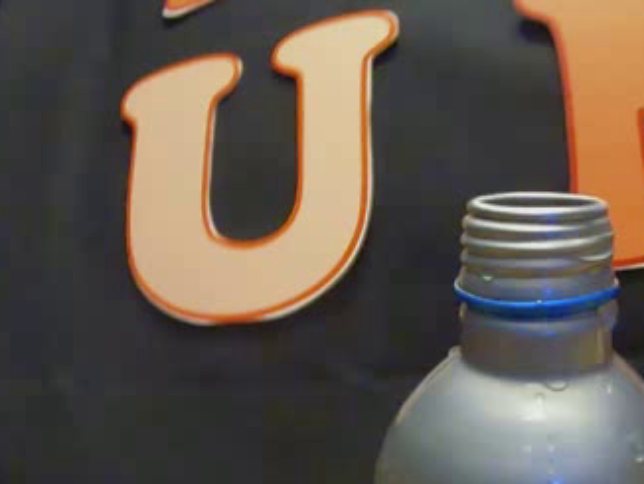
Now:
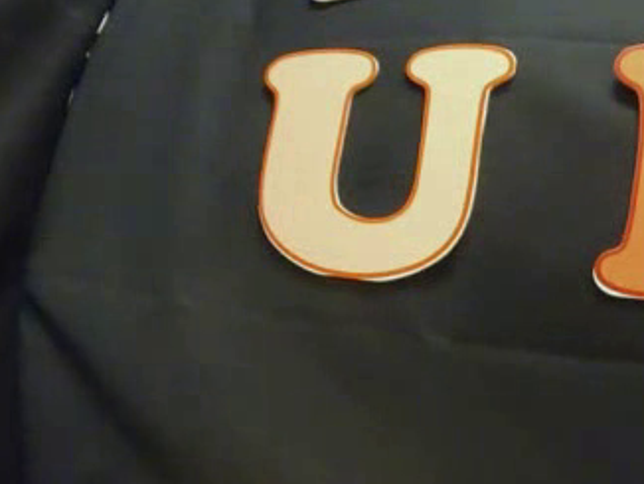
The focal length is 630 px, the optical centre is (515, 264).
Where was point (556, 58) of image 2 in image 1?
[445, 13]
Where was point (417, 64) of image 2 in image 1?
[284, 52]
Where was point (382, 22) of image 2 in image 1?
[242, 22]
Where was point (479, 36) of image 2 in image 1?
[352, 7]
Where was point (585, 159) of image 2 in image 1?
[502, 115]
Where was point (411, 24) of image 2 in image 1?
[276, 16]
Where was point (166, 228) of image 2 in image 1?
[35, 294]
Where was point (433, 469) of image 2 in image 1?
out of view
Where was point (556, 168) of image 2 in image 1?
[467, 131]
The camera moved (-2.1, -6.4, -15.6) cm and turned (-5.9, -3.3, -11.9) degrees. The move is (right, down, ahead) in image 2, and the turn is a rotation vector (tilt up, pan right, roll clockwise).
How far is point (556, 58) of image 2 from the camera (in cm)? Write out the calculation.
Match in image 1: (445, 13)
Lens distortion: too large to triangulate
Estimated depth ≈ 66.4 cm
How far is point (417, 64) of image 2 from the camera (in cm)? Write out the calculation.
Match in image 1: (284, 52)
Lens distortion: too large to triangulate
Estimated depth ≈ 67.9 cm
